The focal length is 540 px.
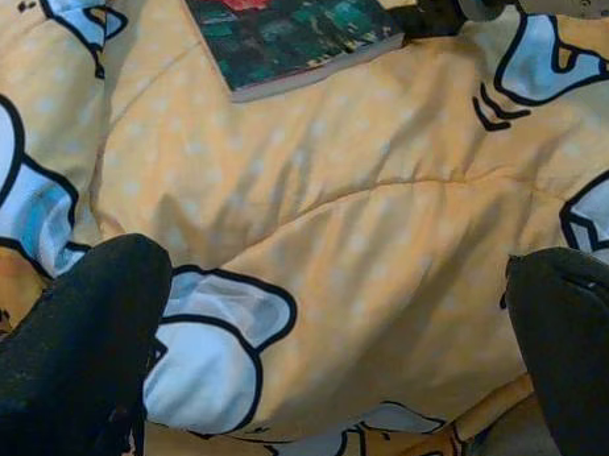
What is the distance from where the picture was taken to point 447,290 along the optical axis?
0.37 m

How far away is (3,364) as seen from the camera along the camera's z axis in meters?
0.06

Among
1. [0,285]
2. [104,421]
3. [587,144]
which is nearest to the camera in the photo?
[104,421]

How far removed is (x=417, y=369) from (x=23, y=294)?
0.28m

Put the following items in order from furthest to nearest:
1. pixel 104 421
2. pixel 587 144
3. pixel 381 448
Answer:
pixel 381 448, pixel 587 144, pixel 104 421

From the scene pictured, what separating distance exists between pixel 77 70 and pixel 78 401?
34.3 cm

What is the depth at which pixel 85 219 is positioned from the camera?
13.54 inches

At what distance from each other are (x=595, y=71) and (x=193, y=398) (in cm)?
37.3

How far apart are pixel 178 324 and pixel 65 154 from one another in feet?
0.45

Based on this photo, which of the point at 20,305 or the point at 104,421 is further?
the point at 20,305

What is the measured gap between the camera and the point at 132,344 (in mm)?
83

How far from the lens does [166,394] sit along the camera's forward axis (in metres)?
0.36

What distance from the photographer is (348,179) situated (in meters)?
0.36

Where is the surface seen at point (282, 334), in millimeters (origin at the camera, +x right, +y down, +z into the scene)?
(-15, 72, 364)

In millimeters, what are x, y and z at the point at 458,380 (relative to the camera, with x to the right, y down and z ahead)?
(119, 118, 418)

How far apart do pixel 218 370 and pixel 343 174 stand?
0.16m

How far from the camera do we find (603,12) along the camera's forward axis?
300 millimetres

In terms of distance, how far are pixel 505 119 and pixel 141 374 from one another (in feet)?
1.15

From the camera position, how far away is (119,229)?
34.5cm

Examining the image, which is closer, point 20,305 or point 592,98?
point 20,305

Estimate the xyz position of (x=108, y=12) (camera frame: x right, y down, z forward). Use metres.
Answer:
(-0.163, -0.180, 0.437)

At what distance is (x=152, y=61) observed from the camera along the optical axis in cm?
40.4

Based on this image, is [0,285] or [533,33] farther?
[533,33]
